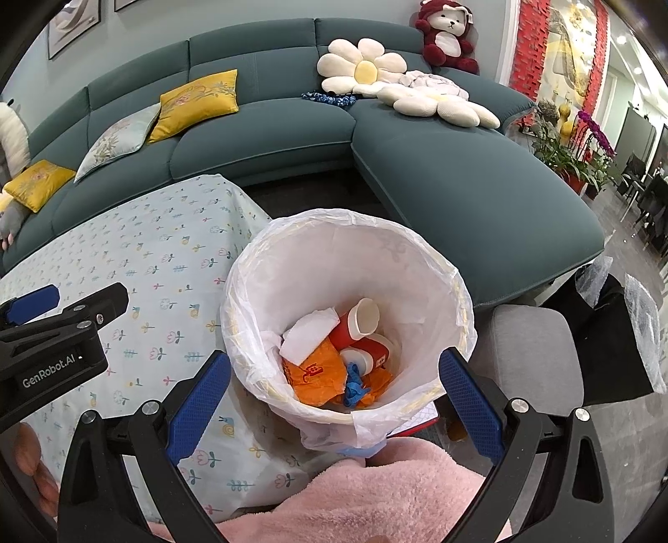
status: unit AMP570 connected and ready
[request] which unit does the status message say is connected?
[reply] the connected unit is AMP570.
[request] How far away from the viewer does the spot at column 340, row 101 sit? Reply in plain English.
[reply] The distance from the camera to the spot at column 340, row 101 comes out to 90.9 centimeters.
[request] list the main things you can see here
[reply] sofa, cushions, lined trash bin, cups, wrappers, gripper, plants
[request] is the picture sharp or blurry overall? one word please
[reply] sharp
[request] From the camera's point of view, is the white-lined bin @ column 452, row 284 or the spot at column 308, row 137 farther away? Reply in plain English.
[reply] Checking the spot at column 308, row 137 against the white-lined bin @ column 452, row 284, the farther from the camera turns out to be the spot at column 308, row 137.
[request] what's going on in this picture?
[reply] a gripper is held over a lined trash bin with cups and wrappers in it, in a living room with a big green sofa.
